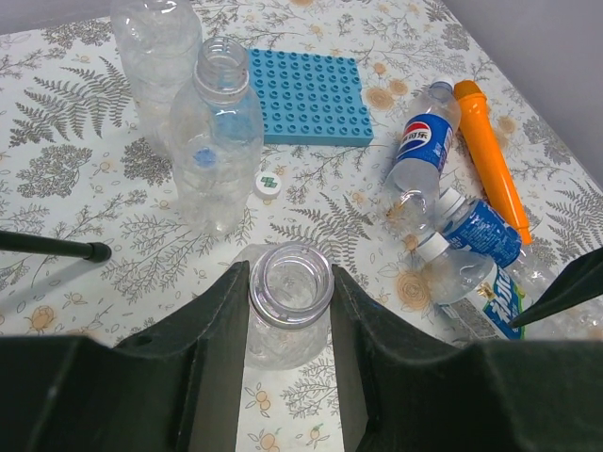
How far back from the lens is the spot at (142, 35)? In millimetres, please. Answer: 261
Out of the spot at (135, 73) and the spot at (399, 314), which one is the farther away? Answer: spot at (399, 314)
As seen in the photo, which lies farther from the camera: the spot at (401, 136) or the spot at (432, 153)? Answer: spot at (401, 136)
